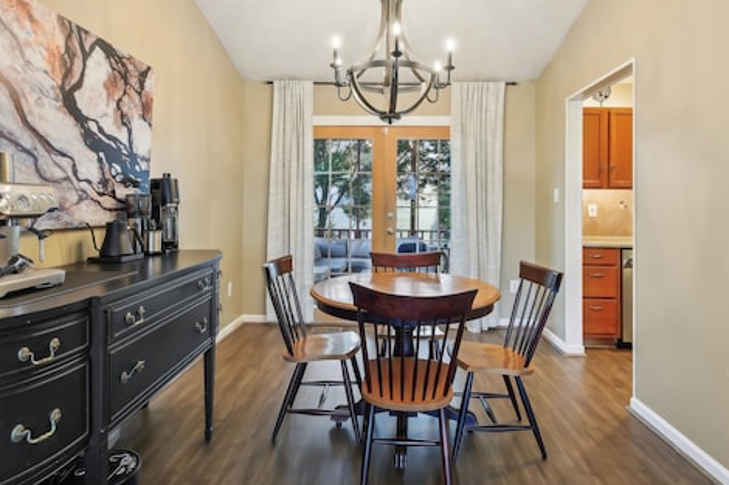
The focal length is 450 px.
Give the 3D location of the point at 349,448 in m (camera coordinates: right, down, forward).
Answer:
(-0.07, 1.01, 2.22)

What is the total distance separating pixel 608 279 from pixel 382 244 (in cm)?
212

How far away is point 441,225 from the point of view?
4.60 metres

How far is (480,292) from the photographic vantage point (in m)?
2.27

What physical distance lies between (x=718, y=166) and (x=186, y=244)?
3.20m

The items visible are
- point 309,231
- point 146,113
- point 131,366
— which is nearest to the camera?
point 131,366

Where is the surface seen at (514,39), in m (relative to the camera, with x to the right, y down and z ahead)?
(1.28, -1.72, 3.78)

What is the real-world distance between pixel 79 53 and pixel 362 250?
9.81ft

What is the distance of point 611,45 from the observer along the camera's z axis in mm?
2898

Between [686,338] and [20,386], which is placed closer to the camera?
[20,386]

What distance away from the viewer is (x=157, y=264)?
2.09m

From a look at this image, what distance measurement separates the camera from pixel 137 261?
222 centimetres

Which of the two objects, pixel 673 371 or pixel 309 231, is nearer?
pixel 673 371

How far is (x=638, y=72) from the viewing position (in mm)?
2582

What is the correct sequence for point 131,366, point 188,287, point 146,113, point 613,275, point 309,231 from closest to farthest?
point 131,366 → point 188,287 → point 146,113 → point 613,275 → point 309,231

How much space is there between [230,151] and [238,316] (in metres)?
1.61

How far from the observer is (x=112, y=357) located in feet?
4.73

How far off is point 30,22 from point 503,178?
3730mm

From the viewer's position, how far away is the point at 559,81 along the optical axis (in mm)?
3794

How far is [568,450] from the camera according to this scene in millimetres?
2178

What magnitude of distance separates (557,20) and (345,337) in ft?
9.68

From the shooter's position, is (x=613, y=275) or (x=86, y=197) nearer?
(x=86, y=197)

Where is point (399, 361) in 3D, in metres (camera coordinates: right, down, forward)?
(0.17, 0.57, 2.17)
